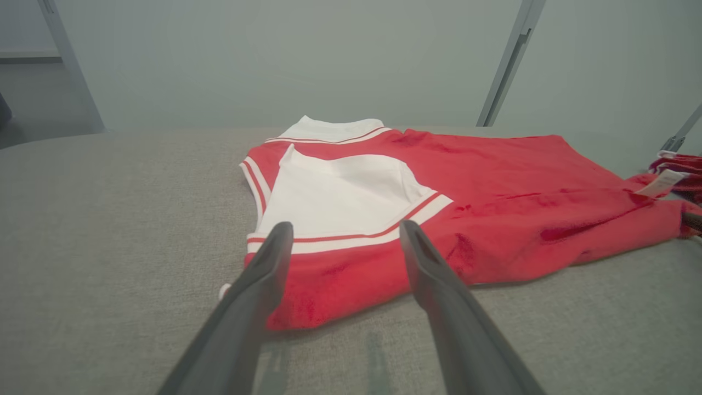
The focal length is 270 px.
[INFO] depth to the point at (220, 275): 7 inches
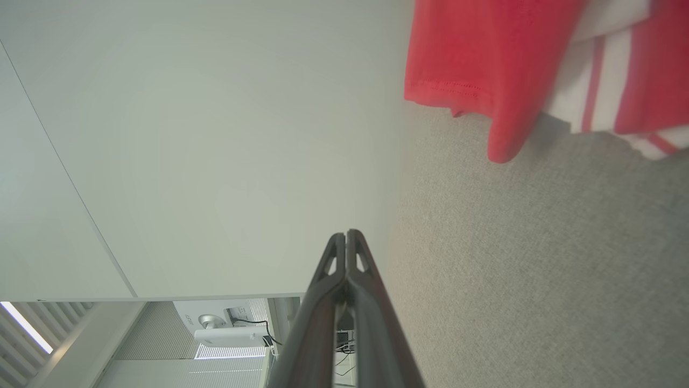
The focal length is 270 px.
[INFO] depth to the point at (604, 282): 5 inches
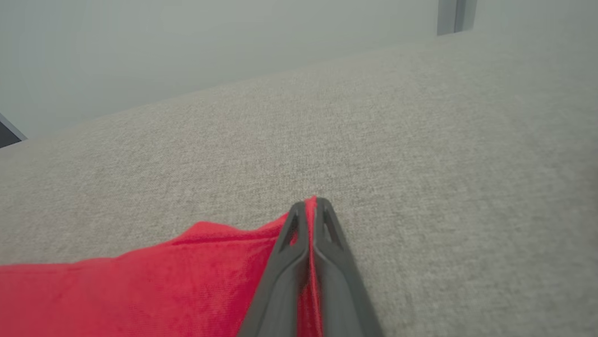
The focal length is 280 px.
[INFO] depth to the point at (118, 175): 7 inches
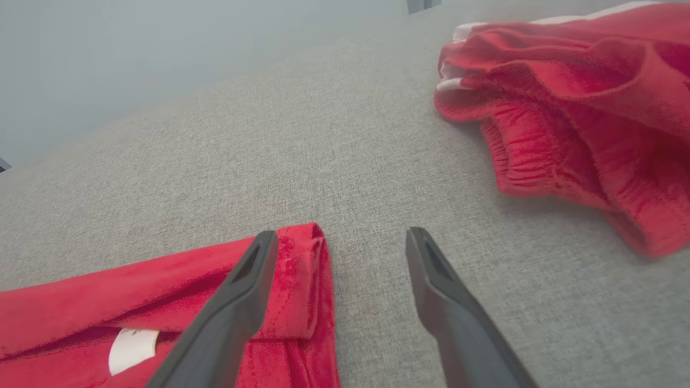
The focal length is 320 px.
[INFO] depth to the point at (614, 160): 5 inches
